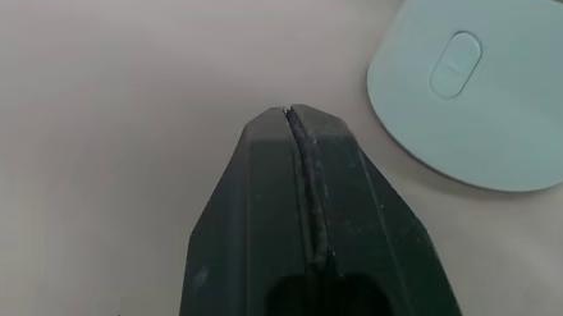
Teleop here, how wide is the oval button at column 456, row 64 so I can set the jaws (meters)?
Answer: 0.010 meters
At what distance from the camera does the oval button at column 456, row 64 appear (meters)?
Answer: 0.152 meters
